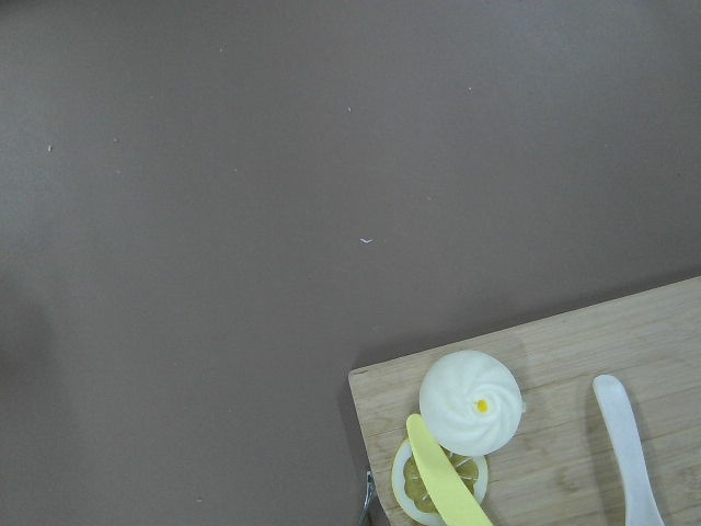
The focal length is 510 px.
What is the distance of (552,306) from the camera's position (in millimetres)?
339

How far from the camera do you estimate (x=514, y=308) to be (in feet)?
1.112

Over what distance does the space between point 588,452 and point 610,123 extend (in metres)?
0.220

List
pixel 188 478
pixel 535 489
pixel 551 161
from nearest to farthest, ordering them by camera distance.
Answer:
pixel 535 489 < pixel 188 478 < pixel 551 161

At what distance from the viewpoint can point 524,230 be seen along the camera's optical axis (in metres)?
0.345

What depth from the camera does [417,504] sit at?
0.999ft

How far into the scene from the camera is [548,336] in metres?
0.321

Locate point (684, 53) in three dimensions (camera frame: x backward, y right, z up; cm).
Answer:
(-35.9, 23.6, 15.1)

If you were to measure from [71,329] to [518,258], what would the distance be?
0.305 m

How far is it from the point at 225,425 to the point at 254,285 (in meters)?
0.093

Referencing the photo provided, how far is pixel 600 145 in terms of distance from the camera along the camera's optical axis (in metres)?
0.352

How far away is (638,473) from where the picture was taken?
0.961ft

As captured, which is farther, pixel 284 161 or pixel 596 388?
pixel 284 161

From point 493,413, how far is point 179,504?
208 mm

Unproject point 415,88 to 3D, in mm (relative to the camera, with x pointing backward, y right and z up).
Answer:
(-360, 46, 125)

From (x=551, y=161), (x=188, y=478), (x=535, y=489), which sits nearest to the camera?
(x=535, y=489)

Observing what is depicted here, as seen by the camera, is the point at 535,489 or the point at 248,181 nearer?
the point at 535,489

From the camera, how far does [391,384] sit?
0.318 meters

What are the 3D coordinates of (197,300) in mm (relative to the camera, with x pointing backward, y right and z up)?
(-344, -103, -23)

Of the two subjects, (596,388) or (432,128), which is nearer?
(596,388)

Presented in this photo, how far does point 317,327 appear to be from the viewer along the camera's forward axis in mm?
340

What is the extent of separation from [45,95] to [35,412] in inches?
8.72

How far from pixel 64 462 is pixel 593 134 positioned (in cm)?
41.9
